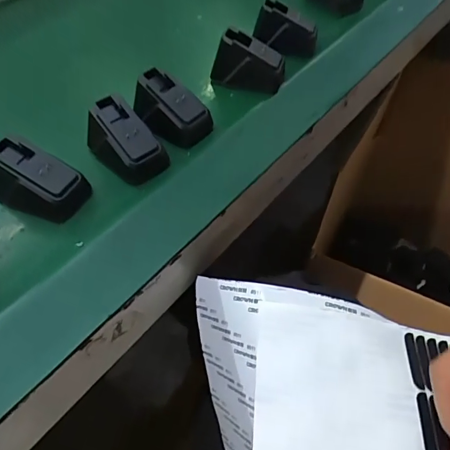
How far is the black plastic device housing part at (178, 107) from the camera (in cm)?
36.2
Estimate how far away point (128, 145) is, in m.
0.320
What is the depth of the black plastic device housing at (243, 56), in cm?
41.3
